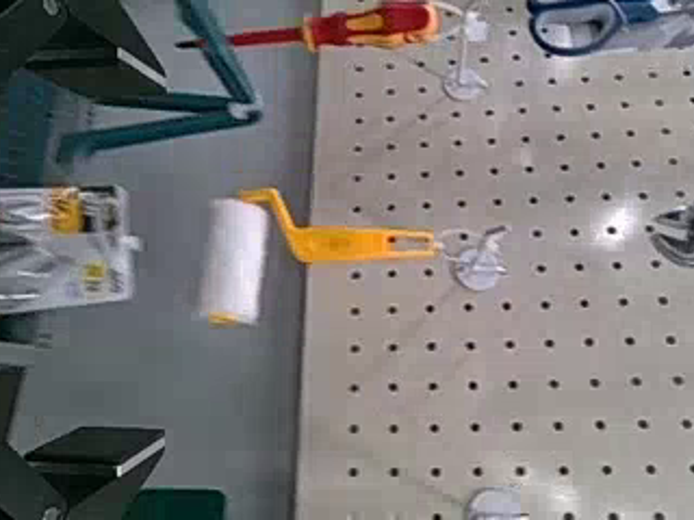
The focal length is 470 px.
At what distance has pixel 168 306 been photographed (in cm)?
43.4

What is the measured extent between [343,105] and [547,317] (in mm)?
258

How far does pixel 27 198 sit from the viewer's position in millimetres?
277

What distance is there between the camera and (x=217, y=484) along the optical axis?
0.375 m

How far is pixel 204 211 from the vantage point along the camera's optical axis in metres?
0.459

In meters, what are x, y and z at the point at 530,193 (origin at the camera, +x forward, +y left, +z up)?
(0.371, -0.150, 0.054)

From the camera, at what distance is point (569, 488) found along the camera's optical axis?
30.0cm

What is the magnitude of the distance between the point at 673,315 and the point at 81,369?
0.485m

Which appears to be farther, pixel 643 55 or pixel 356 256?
pixel 643 55

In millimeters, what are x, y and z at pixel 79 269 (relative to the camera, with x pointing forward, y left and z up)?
(272, 146, -5)

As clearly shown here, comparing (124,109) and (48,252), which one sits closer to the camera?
(48,252)

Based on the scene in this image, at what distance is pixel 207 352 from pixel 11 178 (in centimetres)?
18.9

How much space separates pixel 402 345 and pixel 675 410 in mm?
196

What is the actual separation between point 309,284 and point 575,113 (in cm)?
27.0

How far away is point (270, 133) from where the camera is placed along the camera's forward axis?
18.65 inches

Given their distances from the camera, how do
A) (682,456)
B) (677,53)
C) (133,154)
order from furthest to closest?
1. (133,154)
2. (677,53)
3. (682,456)

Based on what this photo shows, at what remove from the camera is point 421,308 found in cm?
35.8

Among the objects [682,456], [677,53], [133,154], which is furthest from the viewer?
[133,154]

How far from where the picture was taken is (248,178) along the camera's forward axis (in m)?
0.461

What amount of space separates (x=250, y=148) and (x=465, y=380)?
0.986 feet

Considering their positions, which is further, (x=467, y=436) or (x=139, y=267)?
(x=139, y=267)

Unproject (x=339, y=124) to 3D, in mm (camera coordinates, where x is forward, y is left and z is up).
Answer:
(426, 6, 122)

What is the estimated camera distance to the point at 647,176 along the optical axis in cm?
35.8
